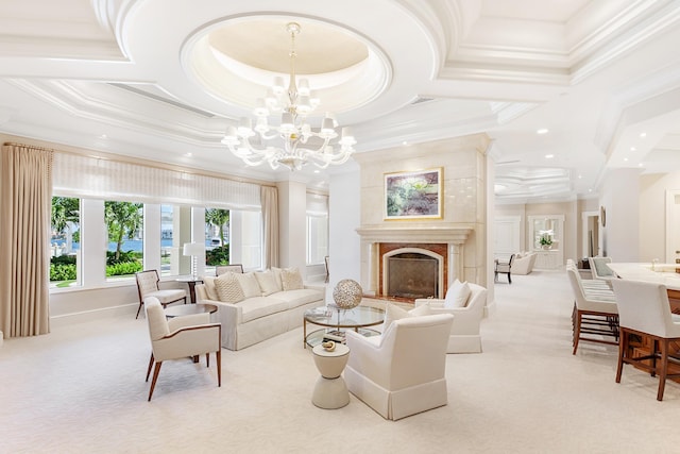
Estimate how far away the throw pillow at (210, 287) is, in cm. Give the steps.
Endpoints: (209, 276), (213, 300)
True size: about 33.9 cm
Apparent size = sqrt((213 - 209)^2 + (300 - 276)^2) = 24 px
Focal length: about 350 px
Distance from the camera = focal length * true size / apparent size = 350 * 33.9 / 24 = 494.4 cm
